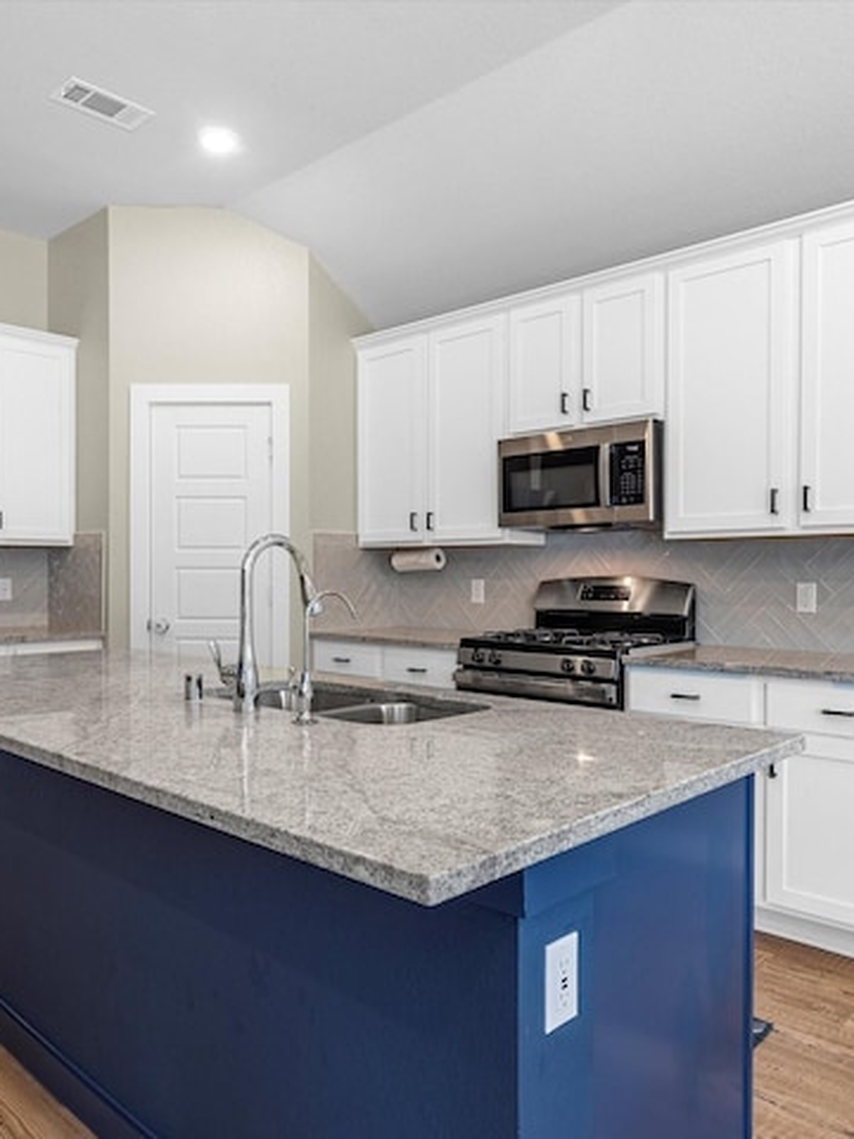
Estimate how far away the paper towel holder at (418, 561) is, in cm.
465.6
